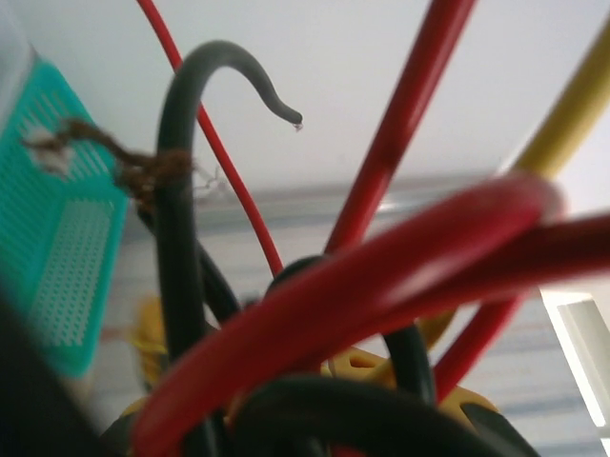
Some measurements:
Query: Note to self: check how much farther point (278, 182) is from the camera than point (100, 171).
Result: ~27.0 cm
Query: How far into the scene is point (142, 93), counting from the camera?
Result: ~64.1 cm
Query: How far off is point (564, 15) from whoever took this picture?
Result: ~58.9 cm
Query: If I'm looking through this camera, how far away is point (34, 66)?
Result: ~44.9 cm
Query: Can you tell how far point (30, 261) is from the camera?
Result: ~54.6 cm
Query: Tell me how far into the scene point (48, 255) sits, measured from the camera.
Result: ~57.4 cm
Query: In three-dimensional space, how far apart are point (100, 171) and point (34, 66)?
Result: ~21.2 cm
